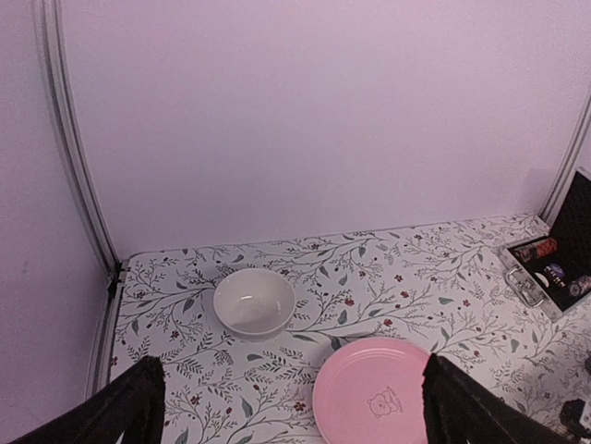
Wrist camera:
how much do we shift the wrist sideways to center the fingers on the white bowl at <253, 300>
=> The off-center distance of the white bowl at <253, 300> from the gripper centerline is 0.062 metres to the left.
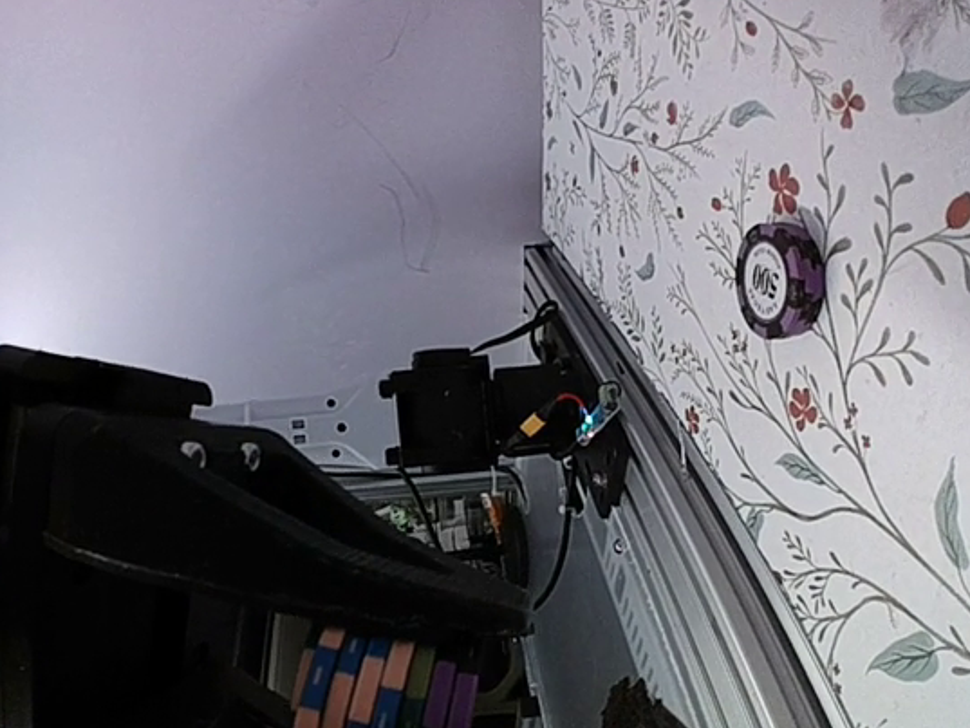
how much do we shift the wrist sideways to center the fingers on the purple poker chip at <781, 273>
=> The off-center distance of the purple poker chip at <781, 273> from the gripper centerline is 0.116 metres to the right.
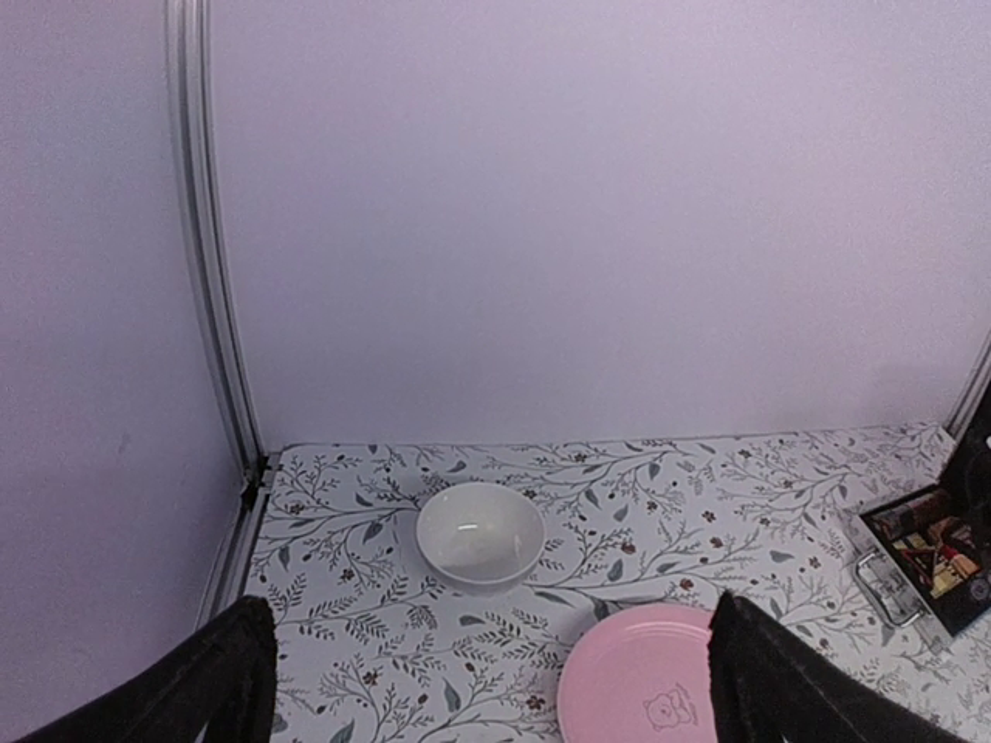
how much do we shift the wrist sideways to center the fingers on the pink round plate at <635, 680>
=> The off-center distance of the pink round plate at <635, 680> from the gripper centerline is 0.123 metres to the right.
